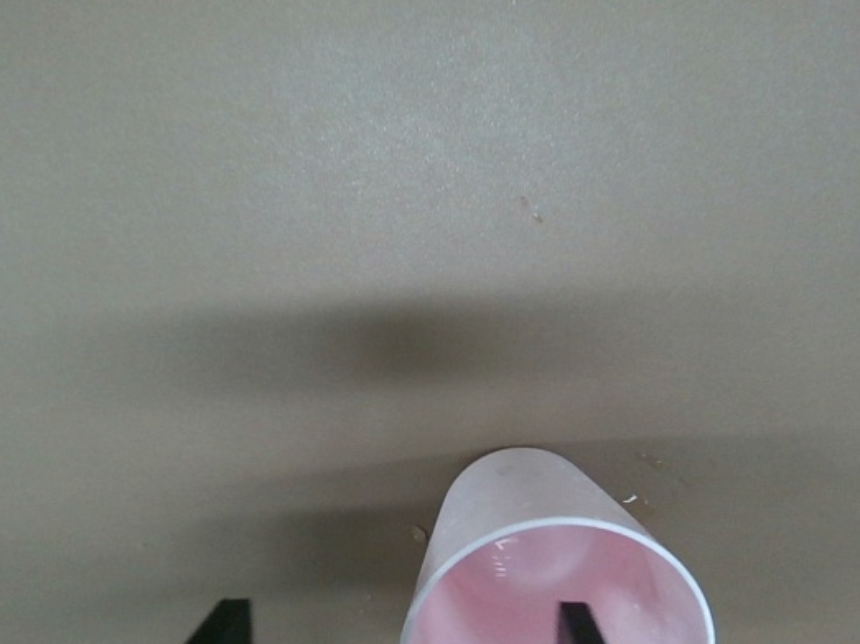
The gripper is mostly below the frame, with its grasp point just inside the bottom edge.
Compared with the fingertips, the cup near [513, 509] sits off to the side by 27 millimeters to the right.
Measured from the camera, the cup near [513, 509] is 154 millimeters away.
